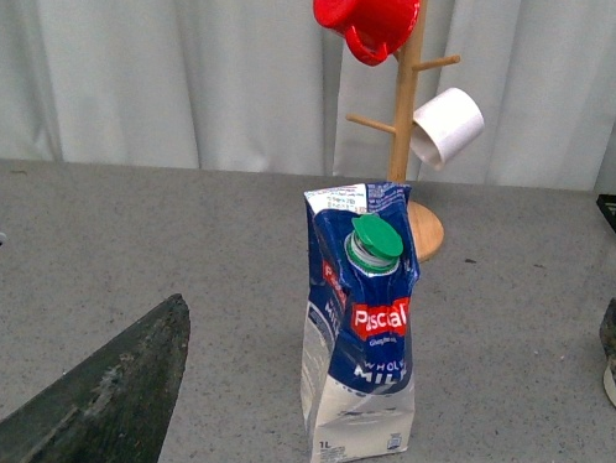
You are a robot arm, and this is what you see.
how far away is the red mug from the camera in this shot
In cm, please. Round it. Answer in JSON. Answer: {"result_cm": 40}
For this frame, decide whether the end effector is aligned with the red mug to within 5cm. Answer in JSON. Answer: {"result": true}
